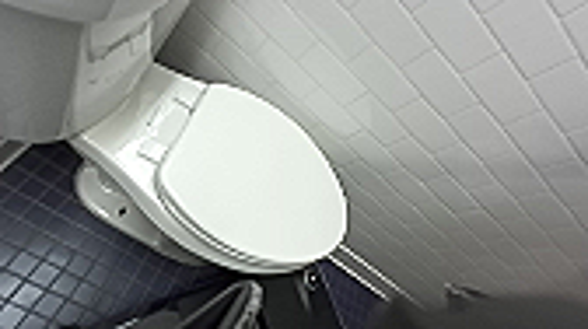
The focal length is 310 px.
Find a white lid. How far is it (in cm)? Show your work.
Pixel: (246, 183)
Endpoints: (183, 136), (341, 233)
Apparent size = √((341 - 183)² + (233 - 136)²) = 185 px
Actual size ≈ 41.3 cm
Distance from the camera = focal length × actual size / apparent size = 310 × 41.3 / 185 = 69.2 cm
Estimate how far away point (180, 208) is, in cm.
54.9
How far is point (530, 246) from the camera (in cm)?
87.1
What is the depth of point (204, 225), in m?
0.558
